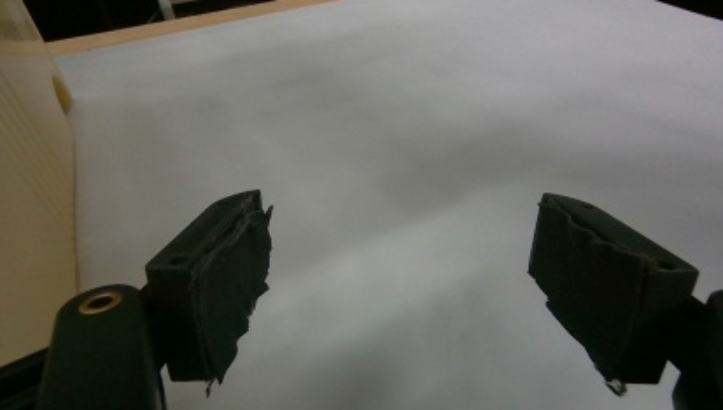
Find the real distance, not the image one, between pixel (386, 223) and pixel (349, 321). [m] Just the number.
0.062
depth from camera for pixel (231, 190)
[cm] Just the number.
23.4
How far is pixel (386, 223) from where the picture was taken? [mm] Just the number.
215
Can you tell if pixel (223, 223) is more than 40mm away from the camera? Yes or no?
yes
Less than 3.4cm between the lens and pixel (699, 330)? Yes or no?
no
